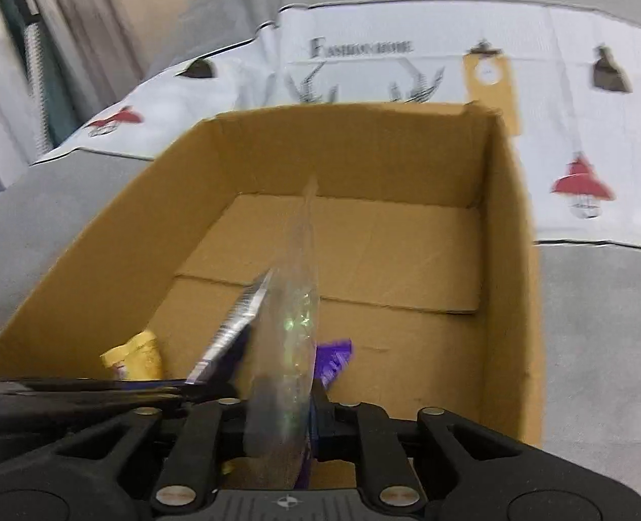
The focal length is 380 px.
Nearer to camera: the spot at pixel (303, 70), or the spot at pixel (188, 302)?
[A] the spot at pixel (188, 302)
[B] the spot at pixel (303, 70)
A
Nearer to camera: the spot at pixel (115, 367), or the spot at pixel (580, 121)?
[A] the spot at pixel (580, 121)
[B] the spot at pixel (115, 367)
B
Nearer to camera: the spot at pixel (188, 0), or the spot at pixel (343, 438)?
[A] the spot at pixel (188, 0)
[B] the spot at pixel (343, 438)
B
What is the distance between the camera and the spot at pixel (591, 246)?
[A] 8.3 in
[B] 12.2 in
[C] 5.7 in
B
